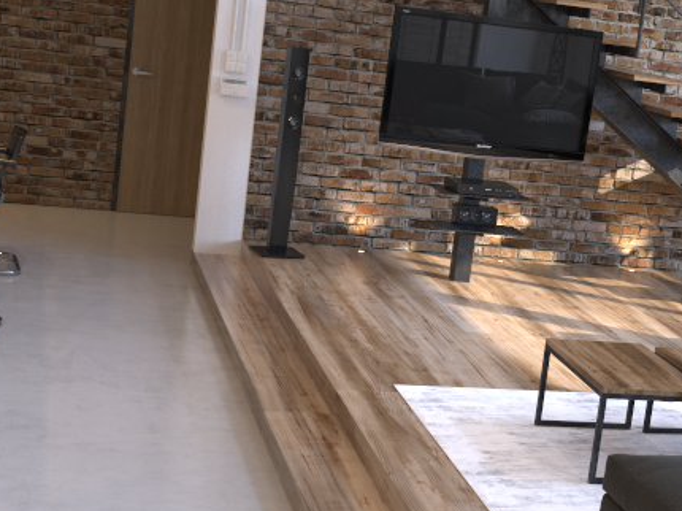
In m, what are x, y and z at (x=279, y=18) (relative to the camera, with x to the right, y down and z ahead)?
(-0.36, -1.40, 8.35)

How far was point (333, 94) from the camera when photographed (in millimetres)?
8507

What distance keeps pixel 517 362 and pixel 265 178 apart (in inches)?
105

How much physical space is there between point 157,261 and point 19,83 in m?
2.01

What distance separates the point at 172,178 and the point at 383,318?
142 inches

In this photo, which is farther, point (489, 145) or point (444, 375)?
point (489, 145)

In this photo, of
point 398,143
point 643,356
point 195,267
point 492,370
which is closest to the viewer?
point 643,356

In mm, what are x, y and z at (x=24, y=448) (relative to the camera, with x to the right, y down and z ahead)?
(-1137, 697, 5268)

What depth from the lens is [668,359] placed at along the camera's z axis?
5.33 meters

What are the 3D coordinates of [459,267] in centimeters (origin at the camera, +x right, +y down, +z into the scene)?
(68, 7, 803)

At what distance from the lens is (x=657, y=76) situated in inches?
315

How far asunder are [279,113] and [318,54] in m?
0.53

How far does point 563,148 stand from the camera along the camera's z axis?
7861 millimetres

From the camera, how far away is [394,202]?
8.72m

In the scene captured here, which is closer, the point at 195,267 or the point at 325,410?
the point at 325,410

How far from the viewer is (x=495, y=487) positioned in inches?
186

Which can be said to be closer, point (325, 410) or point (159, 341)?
point (325, 410)

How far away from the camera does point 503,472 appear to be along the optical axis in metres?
4.88

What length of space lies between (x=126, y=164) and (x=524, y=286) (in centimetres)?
335

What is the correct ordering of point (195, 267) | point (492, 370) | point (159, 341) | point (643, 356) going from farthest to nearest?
point (195, 267) > point (159, 341) > point (492, 370) > point (643, 356)

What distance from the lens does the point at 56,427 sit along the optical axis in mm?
5522

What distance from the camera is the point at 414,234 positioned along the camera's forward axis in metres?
8.79

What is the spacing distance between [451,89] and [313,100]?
113 cm
